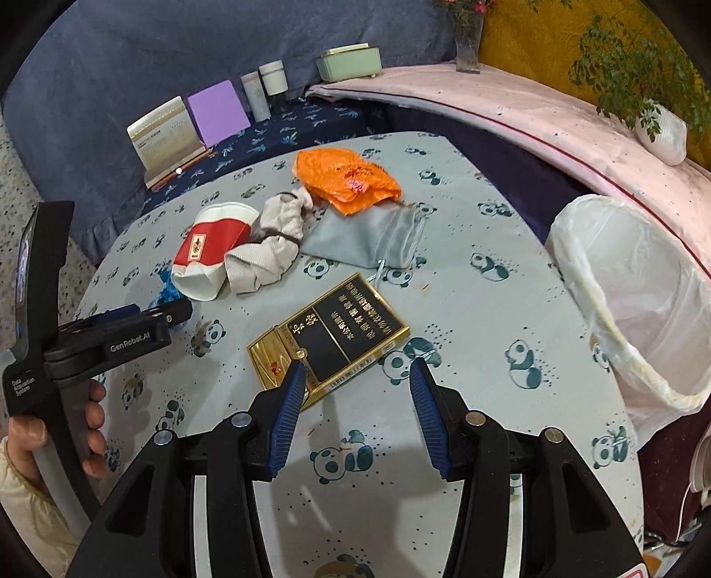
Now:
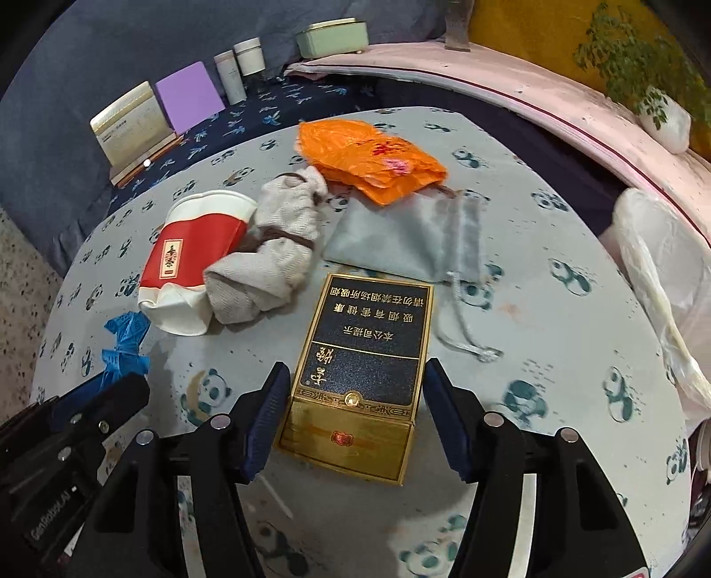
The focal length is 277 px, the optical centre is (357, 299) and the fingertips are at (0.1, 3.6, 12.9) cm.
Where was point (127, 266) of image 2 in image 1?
[161, 254]
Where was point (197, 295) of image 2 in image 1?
[213, 270]
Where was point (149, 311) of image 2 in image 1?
[178, 279]
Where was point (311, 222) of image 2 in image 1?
[297, 226]
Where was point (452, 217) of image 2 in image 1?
[393, 222]
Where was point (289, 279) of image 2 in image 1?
[281, 263]
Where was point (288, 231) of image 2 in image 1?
[281, 231]
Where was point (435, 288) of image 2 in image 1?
[369, 272]
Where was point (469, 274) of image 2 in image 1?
[392, 261]
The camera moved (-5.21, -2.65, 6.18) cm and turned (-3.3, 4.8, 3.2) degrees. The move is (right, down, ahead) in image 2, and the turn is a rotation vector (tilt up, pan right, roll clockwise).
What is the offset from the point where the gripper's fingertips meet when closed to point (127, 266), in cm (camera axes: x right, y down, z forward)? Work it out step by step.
Same point in image 1: (161, 254)
Lens distortion: noticeable, but triangulation still works here
Corrected for the turn = (161, 254) rotated by (3.3, -4.8, -3.2) degrees = (119, 246)
Parallax in y = 246 - 266 = -20 px
Pixels from centre = 246 - 299 = -53 px
Depth = (focal length × move down - pixels from centre × move ahead) / parallax = (277 × (-2.65) - (-53) × 6.18) / (-20) = (-734.05 - (-327.54)) / (-20) = -406.51 / (-20) = 20.3 cm
Right of the camera ≈ -23.0 cm
Down from the camera ≈ -3.3 cm
From the fingertips = (right, down, depth) - fingertips = (-23.0, -3.3, 20.3) - (0.1, 3.6, 12.9) = (-23.1, -6.9, 7.4) cm
Between the fingers? no
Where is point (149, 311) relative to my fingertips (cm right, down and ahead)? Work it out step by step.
Same point in image 1: (178, 279)
Lens distortion: too large to triangulate
Depth ≈ 12.7 cm
Right of the camera ≈ -12.1 cm
Down from the camera ≈ 0.7 cm
From the fingertips = (right, down, depth) - fingertips = (-12.1, 0.7, 12.7) - (0.1, 3.6, 12.9) = (-12.2, -2.9, -0.2) cm
Between the fingers? no
